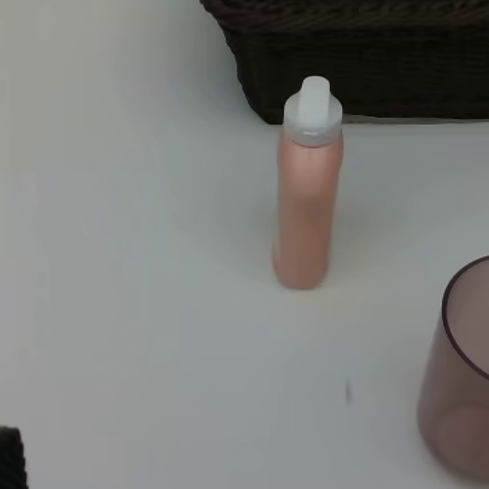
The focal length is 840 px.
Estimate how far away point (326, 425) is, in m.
0.419
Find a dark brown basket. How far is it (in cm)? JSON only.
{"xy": [431, 10], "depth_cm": 47.0}
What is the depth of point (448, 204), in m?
0.517
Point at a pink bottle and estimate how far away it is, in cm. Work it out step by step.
Pixel: (312, 140)
Edges: (278, 181), (336, 184)
Apparent size = sqrt((336 - 278)^2 + (184 - 181)^2) = 58 px
Actual size ≈ 2.9 cm
Depth = focal length * actual size / apparent size = 840 * 2.9 / 58 = 42.0 cm
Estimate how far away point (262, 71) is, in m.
0.512
